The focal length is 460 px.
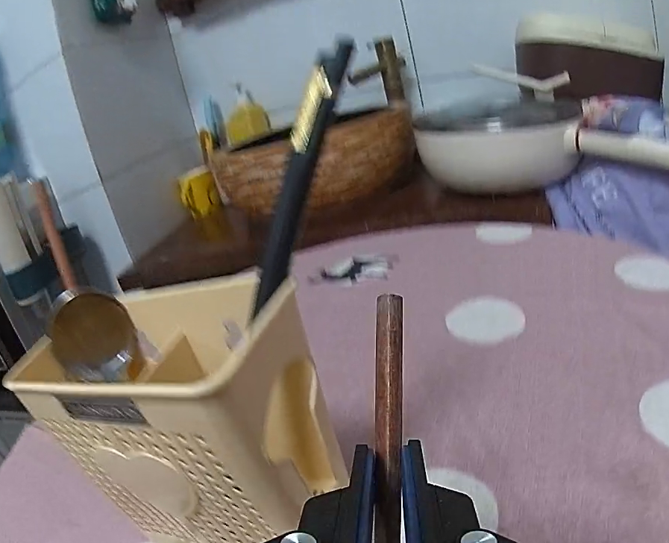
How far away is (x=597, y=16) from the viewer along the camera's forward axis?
813 millimetres

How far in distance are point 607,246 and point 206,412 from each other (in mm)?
469

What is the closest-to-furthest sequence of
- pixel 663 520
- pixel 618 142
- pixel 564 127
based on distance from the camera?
pixel 663 520 < pixel 618 142 < pixel 564 127

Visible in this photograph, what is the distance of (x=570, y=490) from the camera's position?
0.687ft

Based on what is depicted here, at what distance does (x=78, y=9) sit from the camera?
0.747 meters

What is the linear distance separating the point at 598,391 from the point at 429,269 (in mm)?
257

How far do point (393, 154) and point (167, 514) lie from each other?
67.5 cm

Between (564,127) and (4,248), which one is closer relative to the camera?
(564,127)

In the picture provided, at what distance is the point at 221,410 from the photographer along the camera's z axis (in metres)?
0.131

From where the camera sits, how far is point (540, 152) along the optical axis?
0.592m

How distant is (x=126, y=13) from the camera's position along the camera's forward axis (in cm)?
82.6

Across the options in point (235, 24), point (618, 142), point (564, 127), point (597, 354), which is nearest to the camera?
point (597, 354)

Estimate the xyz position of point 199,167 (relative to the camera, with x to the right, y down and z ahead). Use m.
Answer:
(-0.361, -0.283, 1.170)

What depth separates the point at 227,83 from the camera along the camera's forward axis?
110.0 cm

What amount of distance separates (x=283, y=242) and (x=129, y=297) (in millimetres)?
103

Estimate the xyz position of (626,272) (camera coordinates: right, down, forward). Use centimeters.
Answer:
(28.7, -0.8, 38.9)

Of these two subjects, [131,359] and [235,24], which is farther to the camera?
[235,24]

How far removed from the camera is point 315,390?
0.189 meters

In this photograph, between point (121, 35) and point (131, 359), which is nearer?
point (131, 359)

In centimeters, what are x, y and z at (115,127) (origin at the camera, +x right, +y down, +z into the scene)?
(-47.8, -32.4, 88.2)

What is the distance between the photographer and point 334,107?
6.58 inches

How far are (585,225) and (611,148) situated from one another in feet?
0.397

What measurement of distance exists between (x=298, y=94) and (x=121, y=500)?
1.037 m
